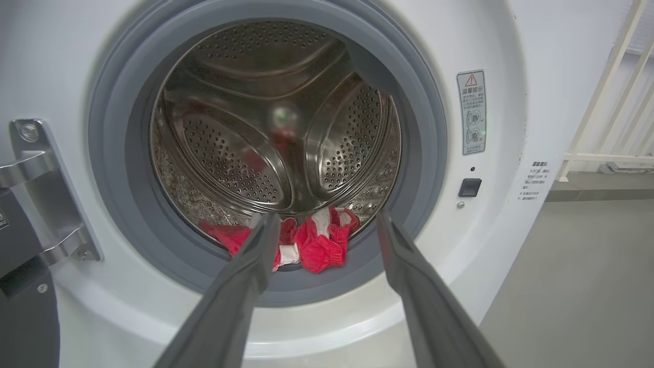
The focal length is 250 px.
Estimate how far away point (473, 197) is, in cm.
28.9
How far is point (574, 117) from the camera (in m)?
0.239
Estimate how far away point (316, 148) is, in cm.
59.8
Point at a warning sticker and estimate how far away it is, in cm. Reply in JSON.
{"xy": [471, 78], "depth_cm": 22.4}
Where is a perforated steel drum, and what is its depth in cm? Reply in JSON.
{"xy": [276, 139], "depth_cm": 58.7}
